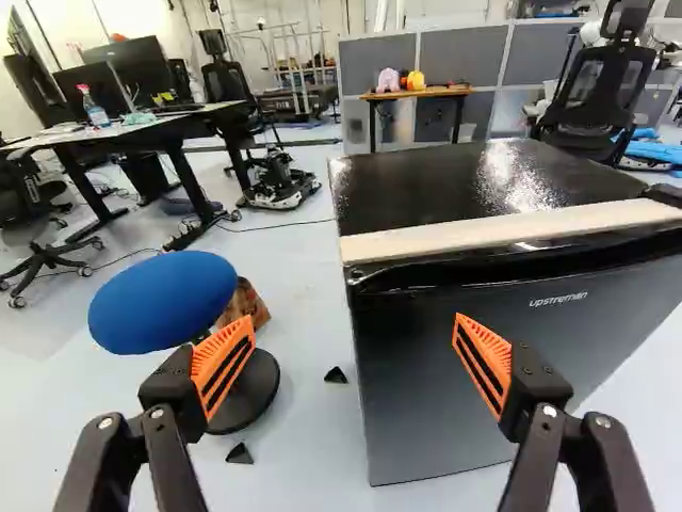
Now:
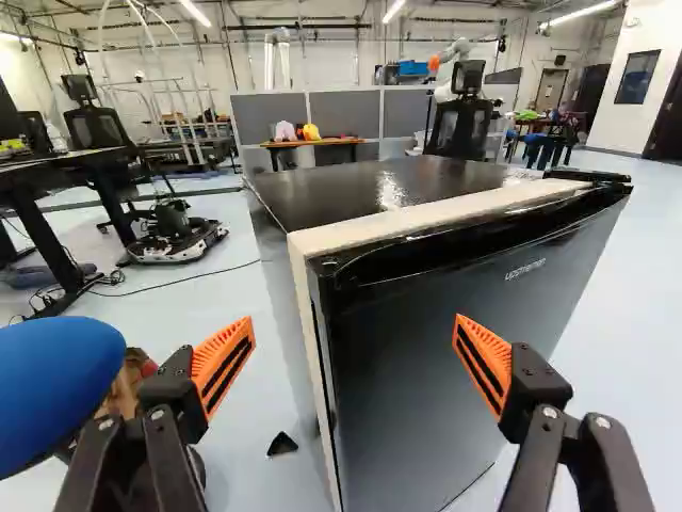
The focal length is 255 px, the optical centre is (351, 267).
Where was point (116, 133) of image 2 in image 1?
[240, 86]
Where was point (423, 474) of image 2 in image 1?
[434, 436]
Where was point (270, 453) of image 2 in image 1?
[326, 379]
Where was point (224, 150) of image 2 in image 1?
[328, 98]
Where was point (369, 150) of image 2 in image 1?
[480, 102]
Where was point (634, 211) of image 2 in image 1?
out of view
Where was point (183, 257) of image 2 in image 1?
[283, 205]
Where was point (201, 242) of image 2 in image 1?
[298, 193]
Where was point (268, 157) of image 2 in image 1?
[366, 109]
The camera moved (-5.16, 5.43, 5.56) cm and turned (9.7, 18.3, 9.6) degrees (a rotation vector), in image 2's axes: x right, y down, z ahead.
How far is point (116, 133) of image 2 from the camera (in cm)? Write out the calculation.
In image 1: (240, 86)
Lens distortion: too large to triangulate
Estimated depth ≈ 174.5 cm
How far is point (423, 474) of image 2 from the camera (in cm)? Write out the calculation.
In image 1: (434, 436)
Lens distortion: small
With the camera's turn undone = (434, 436) rotated by (-9.7, -18.3, -9.6) degrees = (387, 479)
Disparity in x = 387 - 423 = -36 px
Pixels from centre = 387 - 351 = 36 px
Depth = (focal length · move right - pixels from centre · move ahead) / disparity = (255 · (-5.16) - 36 · 5.56) / (-36) = (-1315.8 - 200.16) / (-36) = -1515.96 / (-36) = 42.1 cm
